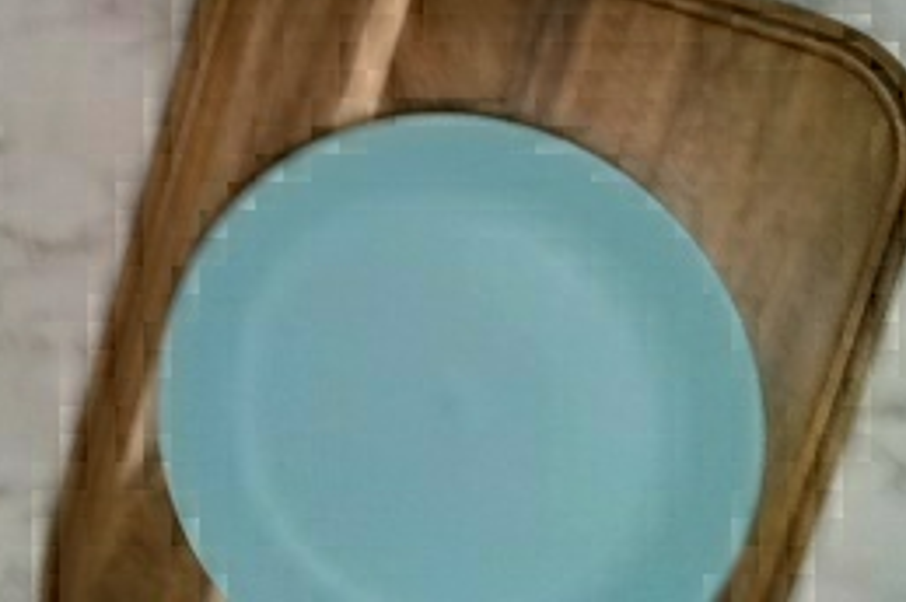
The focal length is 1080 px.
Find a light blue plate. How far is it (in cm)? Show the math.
Position in the image: (463, 400)
Opposite edges: (166, 358), (750, 358)
Size in the image = 750 - 166 = 584 px
True size ~ 24.4 cm
Distance = focal length * true size / size in the image = 1080 * 24.4 / 584 = 45.1 cm
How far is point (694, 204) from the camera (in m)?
0.456
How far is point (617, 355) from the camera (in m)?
0.456
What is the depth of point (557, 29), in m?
0.460
